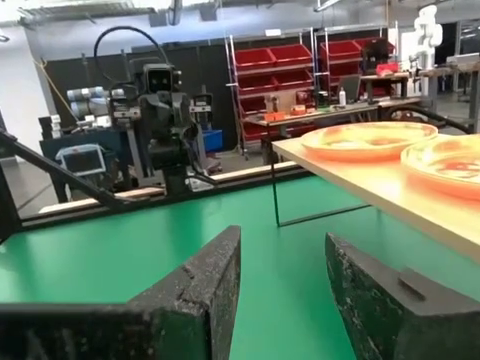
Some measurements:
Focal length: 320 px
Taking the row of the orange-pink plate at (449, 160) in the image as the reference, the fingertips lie below it.
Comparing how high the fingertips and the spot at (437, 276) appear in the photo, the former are higher.
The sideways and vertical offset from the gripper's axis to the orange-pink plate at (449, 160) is 15.8 centimetres to the right and 2.2 centimetres down.
